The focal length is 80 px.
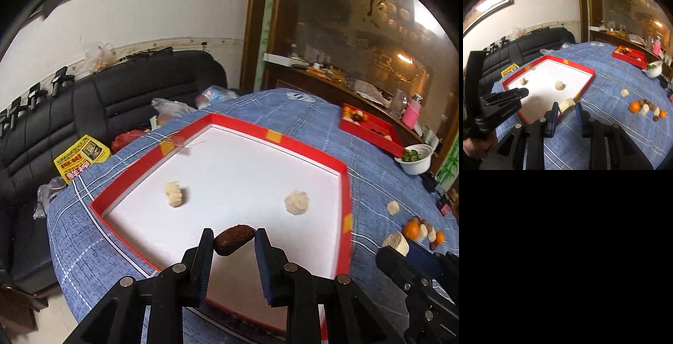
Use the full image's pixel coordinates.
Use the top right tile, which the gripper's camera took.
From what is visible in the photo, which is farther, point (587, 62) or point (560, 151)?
point (587, 62)

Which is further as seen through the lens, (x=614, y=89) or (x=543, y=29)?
(x=543, y=29)

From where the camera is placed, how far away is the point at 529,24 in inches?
37.35

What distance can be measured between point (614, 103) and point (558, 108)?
0.575 ft

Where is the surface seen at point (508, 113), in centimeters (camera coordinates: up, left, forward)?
(-3.8, 8.0, 8.3)

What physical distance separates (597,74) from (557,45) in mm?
1083

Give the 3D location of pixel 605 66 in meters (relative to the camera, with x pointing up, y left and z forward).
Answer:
(0.084, -0.167, 0.326)

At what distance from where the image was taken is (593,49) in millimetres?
497

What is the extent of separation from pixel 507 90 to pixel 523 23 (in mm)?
1293

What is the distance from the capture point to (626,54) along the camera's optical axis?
1.450 ft

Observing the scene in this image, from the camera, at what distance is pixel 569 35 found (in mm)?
1174

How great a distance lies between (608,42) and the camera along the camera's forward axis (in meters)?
0.81

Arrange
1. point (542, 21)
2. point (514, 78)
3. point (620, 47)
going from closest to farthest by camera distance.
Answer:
point (514, 78) → point (620, 47) → point (542, 21)

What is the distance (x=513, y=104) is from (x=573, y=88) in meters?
0.18

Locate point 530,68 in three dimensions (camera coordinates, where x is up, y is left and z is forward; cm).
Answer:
(7.3, 17.2, 33.9)

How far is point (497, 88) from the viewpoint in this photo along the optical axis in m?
0.25

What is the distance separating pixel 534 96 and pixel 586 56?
0.34 meters

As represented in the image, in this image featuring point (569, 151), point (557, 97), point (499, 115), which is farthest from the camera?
point (557, 97)

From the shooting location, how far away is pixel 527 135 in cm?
6.0

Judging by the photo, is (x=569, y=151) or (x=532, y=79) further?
(x=532, y=79)

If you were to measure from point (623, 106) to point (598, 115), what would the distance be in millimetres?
88

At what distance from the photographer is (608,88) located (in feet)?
0.80

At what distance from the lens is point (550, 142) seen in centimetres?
14.2
